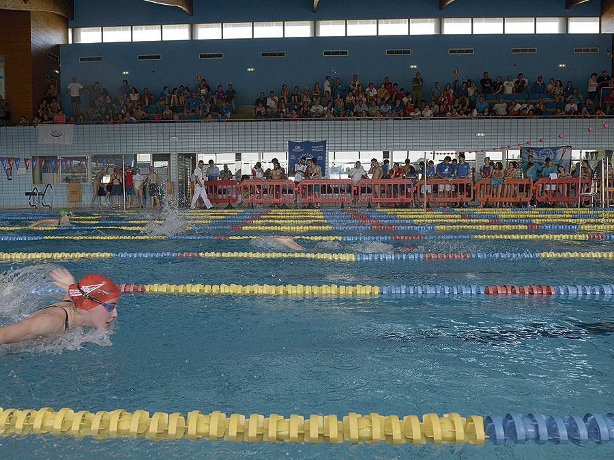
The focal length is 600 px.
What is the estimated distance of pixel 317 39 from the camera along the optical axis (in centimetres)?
2110

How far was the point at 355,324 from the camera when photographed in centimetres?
394

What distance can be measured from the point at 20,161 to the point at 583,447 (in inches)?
806

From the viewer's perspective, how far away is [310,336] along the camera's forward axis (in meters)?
3.64

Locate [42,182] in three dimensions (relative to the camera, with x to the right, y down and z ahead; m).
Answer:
(-8.93, -1.59, 19.87)

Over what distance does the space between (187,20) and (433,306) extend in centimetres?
1920

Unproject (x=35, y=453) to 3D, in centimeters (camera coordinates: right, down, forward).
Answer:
(-94, 77, 203)

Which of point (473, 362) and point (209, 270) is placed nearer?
point (473, 362)

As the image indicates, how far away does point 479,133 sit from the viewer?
19316 mm

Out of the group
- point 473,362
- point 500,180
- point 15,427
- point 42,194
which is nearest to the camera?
point 15,427

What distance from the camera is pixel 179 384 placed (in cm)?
276

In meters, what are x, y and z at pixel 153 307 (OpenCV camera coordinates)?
(-1.13, 0.57, 4.37)

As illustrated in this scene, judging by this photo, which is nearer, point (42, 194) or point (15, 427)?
point (15, 427)

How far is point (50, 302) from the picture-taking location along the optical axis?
4606 mm

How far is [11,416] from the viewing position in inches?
87.5

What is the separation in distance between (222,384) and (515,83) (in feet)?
64.9

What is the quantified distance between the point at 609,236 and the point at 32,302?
26.0 ft

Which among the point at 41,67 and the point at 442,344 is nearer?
the point at 442,344

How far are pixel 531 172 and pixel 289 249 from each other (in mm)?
11338

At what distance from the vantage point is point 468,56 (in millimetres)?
21124

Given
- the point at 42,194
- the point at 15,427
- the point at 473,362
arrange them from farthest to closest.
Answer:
the point at 42,194 > the point at 473,362 > the point at 15,427

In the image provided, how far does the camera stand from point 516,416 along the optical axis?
2.26 meters

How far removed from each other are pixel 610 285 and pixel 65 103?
66.8 ft
